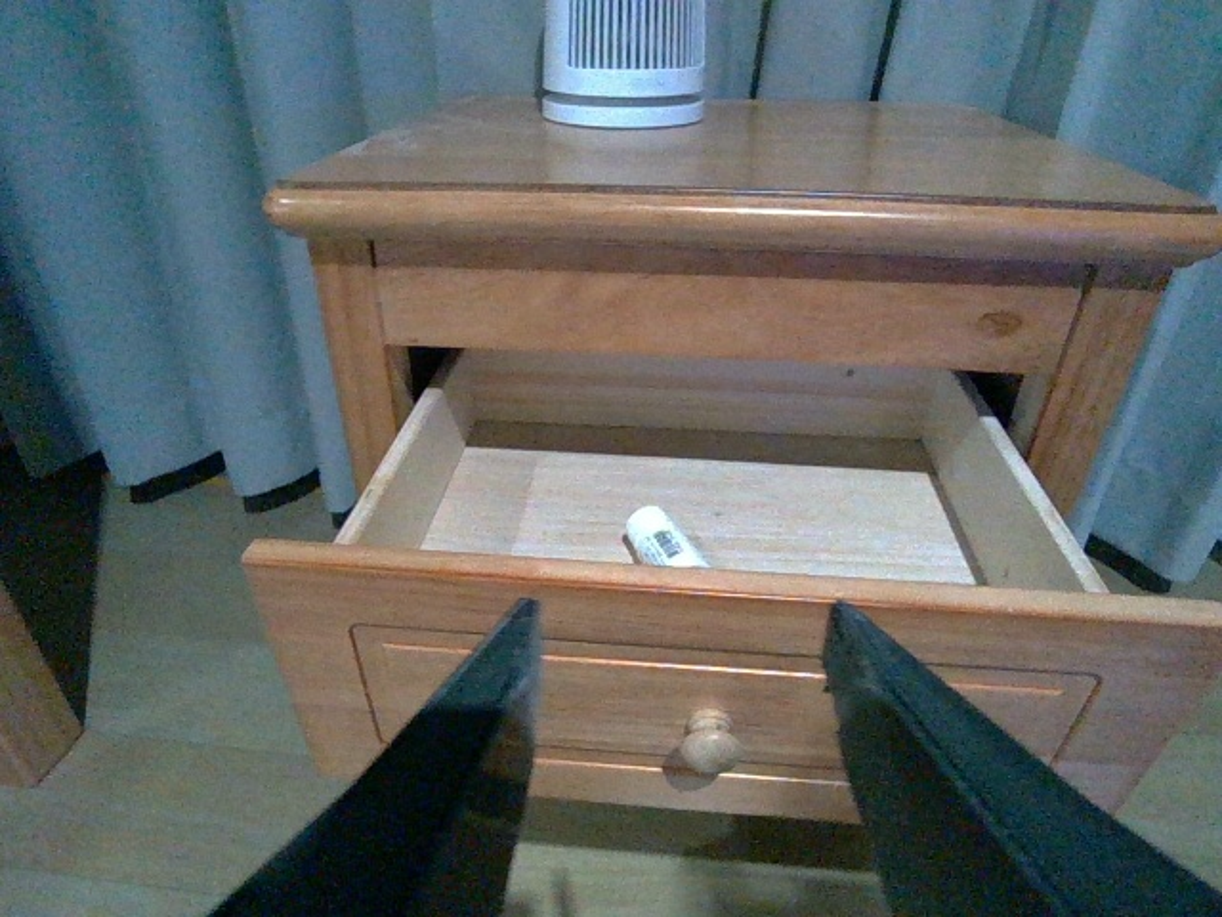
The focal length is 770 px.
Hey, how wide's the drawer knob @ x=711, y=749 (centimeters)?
about 2.3 centimeters
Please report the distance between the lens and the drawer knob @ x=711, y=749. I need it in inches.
about 12.2 inches
